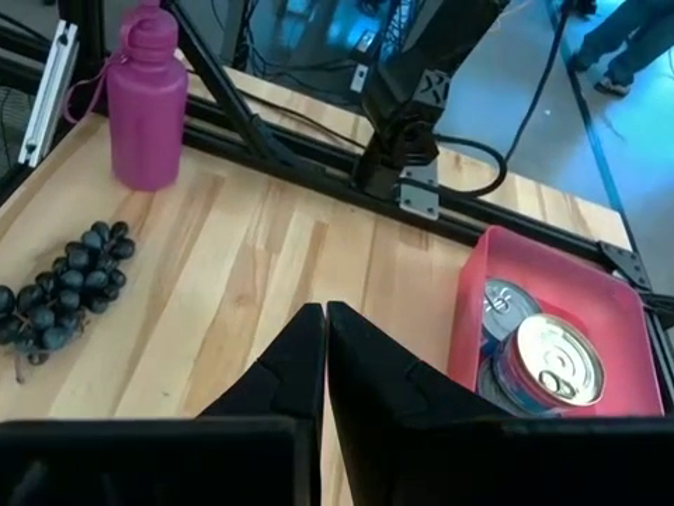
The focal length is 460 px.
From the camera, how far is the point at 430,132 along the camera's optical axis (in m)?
0.487

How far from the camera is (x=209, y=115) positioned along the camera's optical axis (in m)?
0.560

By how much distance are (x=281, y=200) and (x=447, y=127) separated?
6.906 feet

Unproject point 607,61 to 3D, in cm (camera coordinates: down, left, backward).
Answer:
(-142.2, -199.1, -356.8)

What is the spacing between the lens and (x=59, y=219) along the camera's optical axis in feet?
1.382

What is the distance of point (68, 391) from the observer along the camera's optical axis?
0.339 metres

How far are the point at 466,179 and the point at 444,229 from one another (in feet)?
0.428

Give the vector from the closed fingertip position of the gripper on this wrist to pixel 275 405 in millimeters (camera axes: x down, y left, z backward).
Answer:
(3, 7, 49)

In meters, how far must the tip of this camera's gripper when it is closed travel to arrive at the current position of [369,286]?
0.399

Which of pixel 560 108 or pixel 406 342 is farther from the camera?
pixel 560 108

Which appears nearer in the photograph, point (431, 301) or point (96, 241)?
point (96, 241)

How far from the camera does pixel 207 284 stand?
438 millimetres

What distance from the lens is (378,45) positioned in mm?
2296

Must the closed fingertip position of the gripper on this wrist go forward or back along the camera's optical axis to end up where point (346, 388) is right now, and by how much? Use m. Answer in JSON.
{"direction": "back", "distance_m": 0.024}

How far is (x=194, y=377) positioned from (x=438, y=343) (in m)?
0.252

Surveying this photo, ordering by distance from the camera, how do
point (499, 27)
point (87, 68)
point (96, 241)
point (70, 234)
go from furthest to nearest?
point (499, 27)
point (87, 68)
point (70, 234)
point (96, 241)

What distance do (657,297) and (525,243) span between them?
8.12 inches

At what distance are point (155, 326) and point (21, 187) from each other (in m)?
0.206

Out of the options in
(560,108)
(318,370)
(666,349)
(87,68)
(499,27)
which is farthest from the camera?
(499,27)

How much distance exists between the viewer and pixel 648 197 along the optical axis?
2.650 m

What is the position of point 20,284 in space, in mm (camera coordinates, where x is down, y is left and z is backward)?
(28, 277, -372)

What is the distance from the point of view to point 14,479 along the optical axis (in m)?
0.033

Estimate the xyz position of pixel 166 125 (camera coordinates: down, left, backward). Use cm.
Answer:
(-12.1, 16.2, -41.8)

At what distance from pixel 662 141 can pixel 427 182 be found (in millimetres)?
3295

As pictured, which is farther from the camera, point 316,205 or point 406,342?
point 316,205

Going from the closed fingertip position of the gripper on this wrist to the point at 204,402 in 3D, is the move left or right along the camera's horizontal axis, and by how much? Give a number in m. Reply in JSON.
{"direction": "left", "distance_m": 0.110}

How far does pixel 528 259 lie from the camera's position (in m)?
0.553
